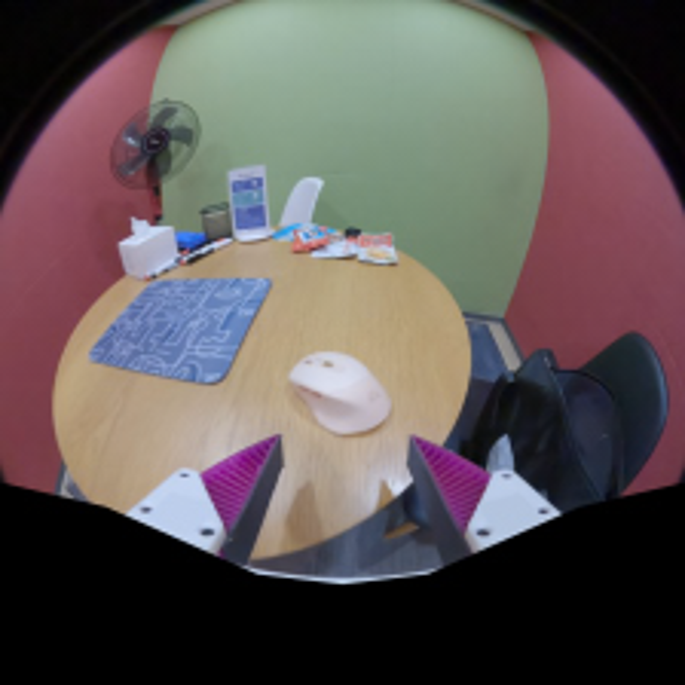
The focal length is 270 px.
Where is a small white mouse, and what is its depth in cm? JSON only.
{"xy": [340, 392], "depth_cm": 24.0}
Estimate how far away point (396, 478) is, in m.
0.214
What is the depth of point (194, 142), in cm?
78.5
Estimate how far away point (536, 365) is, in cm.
40.1
